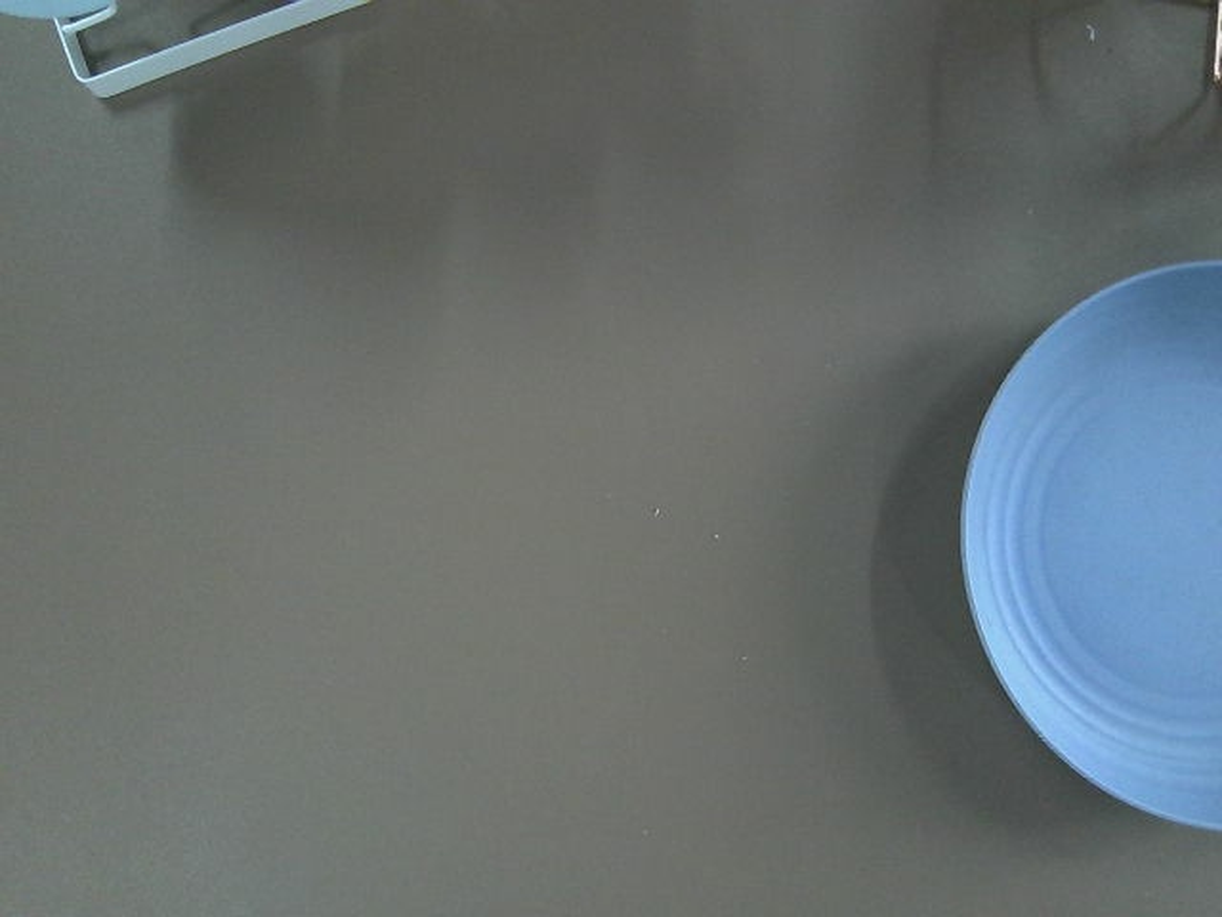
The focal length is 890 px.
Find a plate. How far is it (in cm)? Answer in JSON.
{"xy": [1093, 495], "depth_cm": 37.7}
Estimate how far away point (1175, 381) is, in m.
0.38
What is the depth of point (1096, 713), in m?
0.36
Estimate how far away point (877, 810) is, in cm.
36.8
